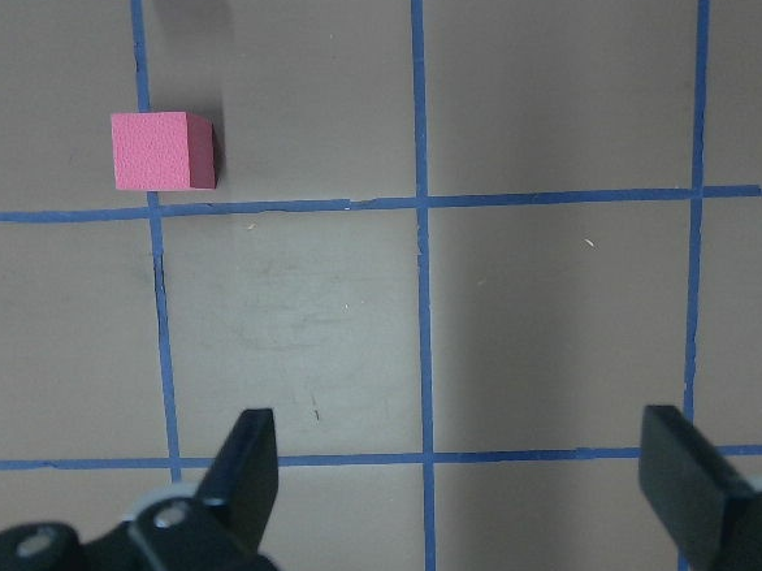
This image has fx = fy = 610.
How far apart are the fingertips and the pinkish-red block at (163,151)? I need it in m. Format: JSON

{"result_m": 0.399}

